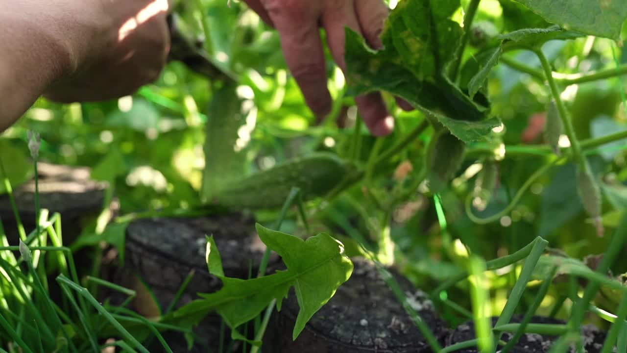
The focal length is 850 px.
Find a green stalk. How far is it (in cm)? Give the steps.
Location: (265, 265)
Edges: (254, 352), (293, 187)
Apparent span = √((293 - 254)² + (352 - 187)²) = 170 px
Physical span ≈ 10.7 cm
Depth = focal length · physical span / apparent span = 850 · 10.7 / 170 = 53.5 cm
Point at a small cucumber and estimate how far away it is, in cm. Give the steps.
Location: (282, 182)
Edges: (215, 201), (350, 164)
Apparent span = √((350 - 215)² + (201 - 164)²) = 140 px
Physical span ≈ 11.4 cm
Depth = focal length · physical span / apparent span = 850 · 11.4 / 140 = 69.2 cm
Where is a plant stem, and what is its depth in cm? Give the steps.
Location: (562, 113)
Edges: (539, 49), (586, 172)
Apparent span = √((586 - 539)² + (172 - 49)²) = 132 px
Physical span ≈ 8.8 cm
Depth = focal length · physical span / apparent span = 850 · 8.8 / 132 = 56.7 cm
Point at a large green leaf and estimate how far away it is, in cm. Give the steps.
Location: (257, 293)
Edges: (172, 318), (346, 257)
Apparent span = √((346 - 172)² + (318 - 257)²) = 184 px
Physical span ≈ 10.6 cm
Depth = focal length · physical span / apparent span = 850 · 10.6 / 184 = 49.0 cm
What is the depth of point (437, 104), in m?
0.560
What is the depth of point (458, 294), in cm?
71.1
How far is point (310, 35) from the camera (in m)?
0.593
